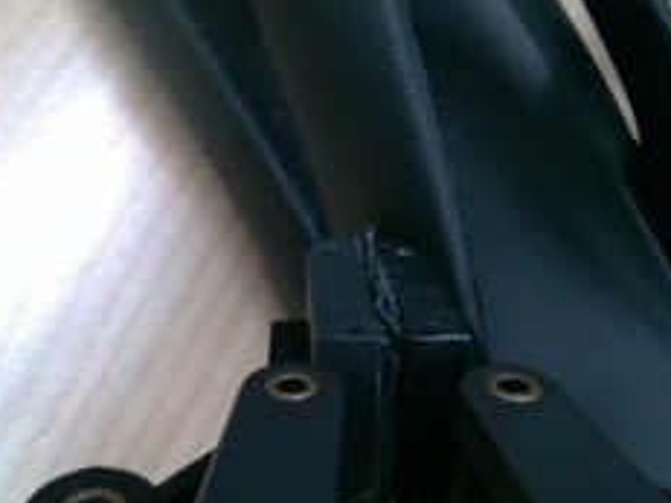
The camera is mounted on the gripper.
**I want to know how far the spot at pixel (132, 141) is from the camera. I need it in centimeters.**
Approximately 13.8 cm.

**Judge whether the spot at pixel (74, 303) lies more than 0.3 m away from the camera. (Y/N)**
N.

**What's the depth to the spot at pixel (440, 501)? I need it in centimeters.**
Approximately 8.5 cm.

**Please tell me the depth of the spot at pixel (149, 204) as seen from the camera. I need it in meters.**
Approximately 0.135 m.

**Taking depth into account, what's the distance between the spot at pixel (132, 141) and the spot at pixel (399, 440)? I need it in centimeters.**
Approximately 9.1 cm.

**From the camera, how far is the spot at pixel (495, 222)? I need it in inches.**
Approximately 6.6 in.

